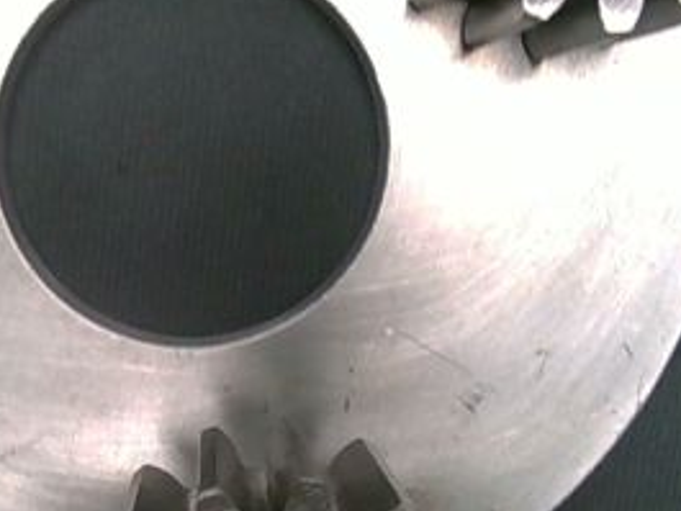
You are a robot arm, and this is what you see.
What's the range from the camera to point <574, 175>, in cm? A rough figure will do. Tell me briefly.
Seen from the camera, point <574, 175> lies at a depth of 13 cm.

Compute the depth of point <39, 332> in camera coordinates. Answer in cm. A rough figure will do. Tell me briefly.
From the viewpoint of this photo, point <39, 332> is 13 cm away.

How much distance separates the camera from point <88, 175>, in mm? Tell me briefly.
Measured from the camera, point <88, 175> is 131 mm away.

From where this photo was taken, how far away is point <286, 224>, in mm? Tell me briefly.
Looking through the camera, point <286, 224> is about 134 mm away.

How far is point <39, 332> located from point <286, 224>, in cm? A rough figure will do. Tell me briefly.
Point <39, 332> and point <286, 224> sit about 4 cm from each other.

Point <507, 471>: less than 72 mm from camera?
no

